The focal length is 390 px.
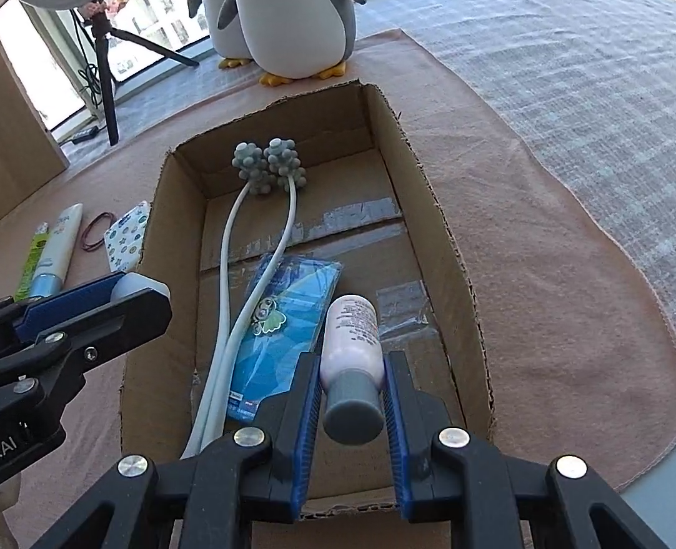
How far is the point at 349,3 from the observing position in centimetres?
34.3

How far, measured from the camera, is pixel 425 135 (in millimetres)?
304

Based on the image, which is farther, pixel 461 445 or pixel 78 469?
pixel 78 469

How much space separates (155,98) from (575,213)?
592 mm

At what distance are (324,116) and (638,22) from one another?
55.1 centimetres

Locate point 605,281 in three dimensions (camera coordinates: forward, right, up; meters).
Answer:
(0.199, 0.166, -0.005)

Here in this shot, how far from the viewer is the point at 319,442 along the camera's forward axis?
0.629 feet

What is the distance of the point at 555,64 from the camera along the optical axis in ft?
1.078

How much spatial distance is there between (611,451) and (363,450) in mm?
135

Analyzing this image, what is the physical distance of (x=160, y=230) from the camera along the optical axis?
244 millimetres

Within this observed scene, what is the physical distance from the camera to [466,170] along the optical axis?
272 millimetres

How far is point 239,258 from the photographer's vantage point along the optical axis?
27.4 centimetres

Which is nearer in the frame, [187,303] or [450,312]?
[450,312]

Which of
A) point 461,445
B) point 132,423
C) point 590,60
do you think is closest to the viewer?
point 461,445

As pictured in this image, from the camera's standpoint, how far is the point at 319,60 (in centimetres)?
37.3

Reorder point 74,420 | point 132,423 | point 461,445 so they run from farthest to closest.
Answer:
point 74,420 → point 132,423 → point 461,445

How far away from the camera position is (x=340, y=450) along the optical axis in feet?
0.615

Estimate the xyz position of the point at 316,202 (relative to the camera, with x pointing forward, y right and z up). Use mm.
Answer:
(284, -16, 54)

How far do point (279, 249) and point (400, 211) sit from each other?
0.085m

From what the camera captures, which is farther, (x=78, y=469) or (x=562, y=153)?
(x=562, y=153)

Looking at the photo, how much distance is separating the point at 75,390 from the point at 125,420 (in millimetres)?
80

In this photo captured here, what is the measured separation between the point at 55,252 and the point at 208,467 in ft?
1.244

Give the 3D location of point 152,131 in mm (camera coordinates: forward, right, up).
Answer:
(446, -248, 188)
